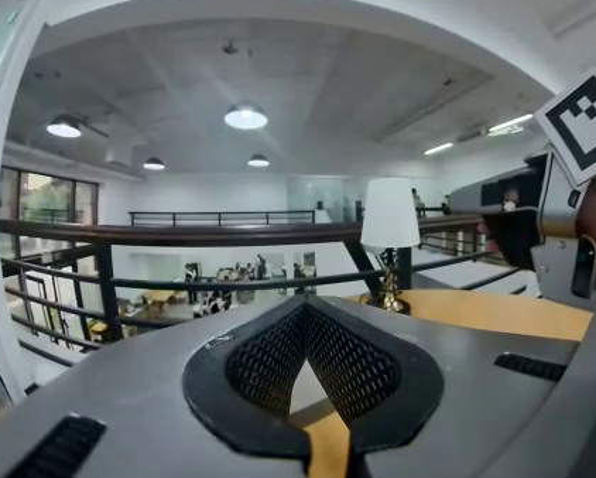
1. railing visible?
Yep.
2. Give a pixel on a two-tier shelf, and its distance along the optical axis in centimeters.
This photo doesn't show any two-tier shelf.
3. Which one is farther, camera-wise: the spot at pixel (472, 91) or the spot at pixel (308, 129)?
Probably the spot at pixel (308, 129).
